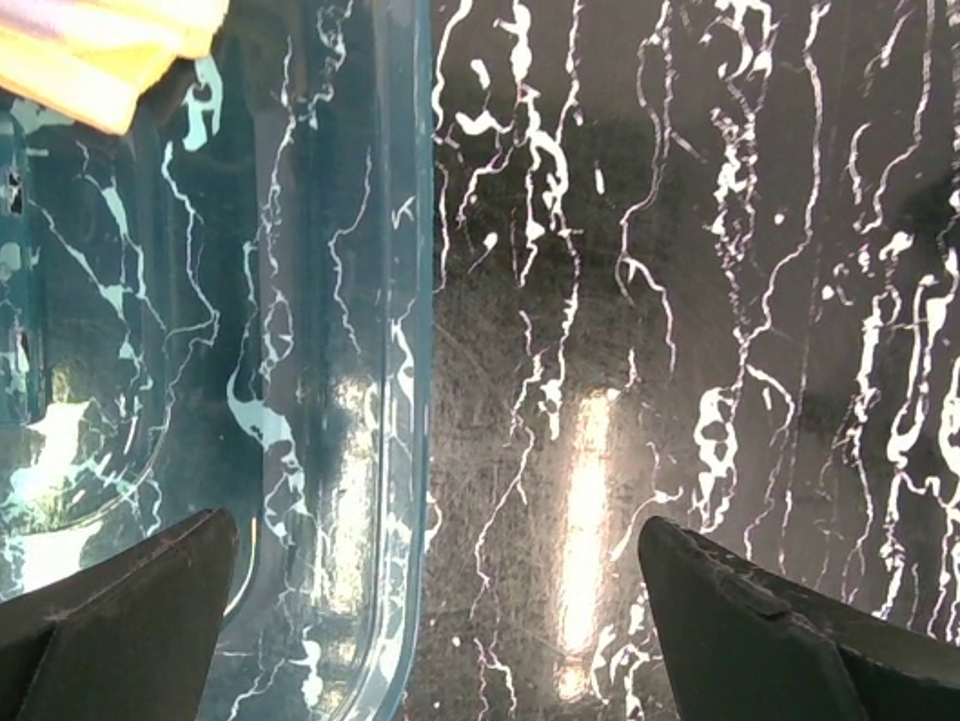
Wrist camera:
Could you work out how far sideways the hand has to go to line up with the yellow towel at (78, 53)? Estimate: 116 mm left.
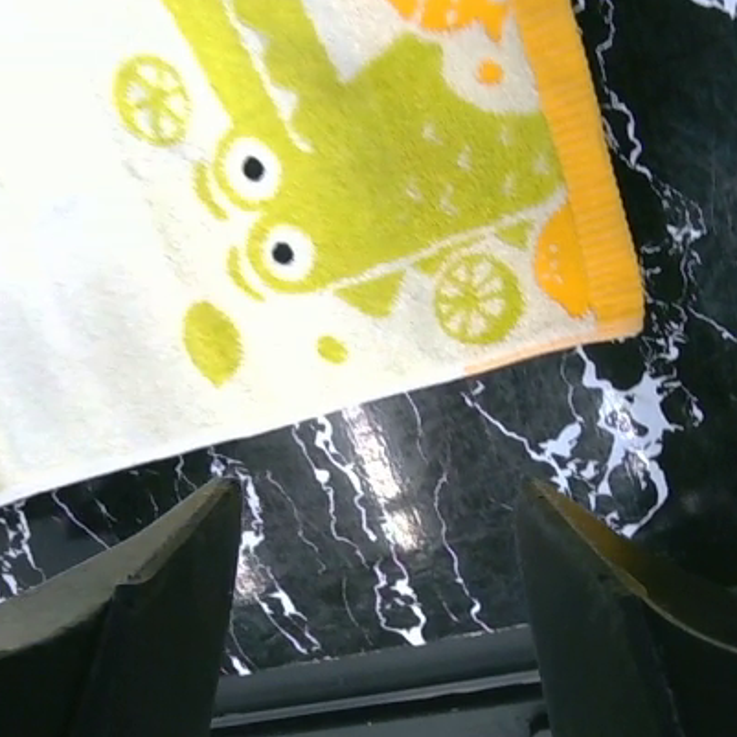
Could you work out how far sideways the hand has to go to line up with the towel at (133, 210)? Estimate: 106 mm left.
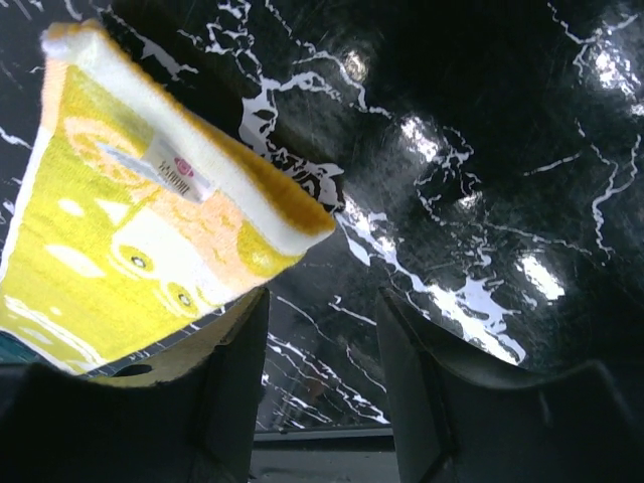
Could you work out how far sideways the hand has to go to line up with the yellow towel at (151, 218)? Estimate: 85 mm left.
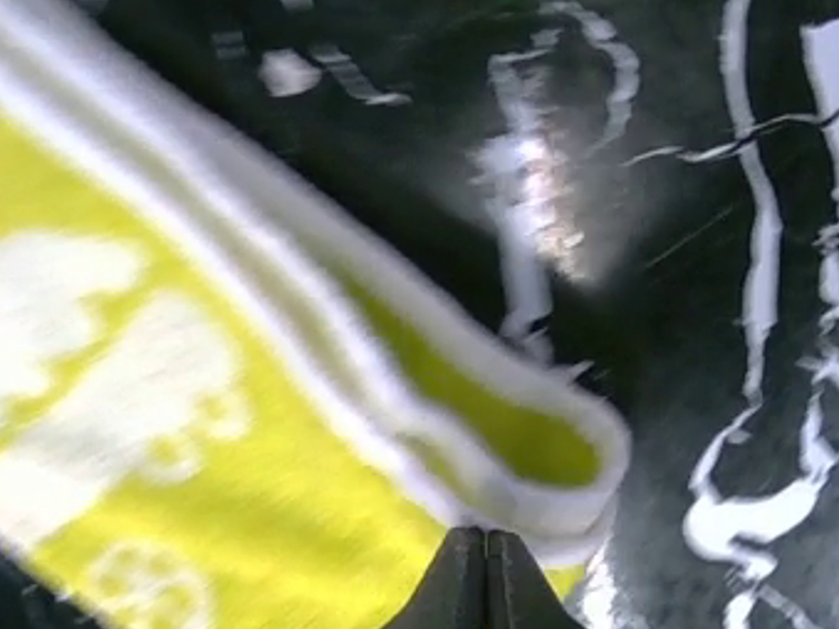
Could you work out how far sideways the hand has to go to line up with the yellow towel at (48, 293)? Estimate: 77 mm left.
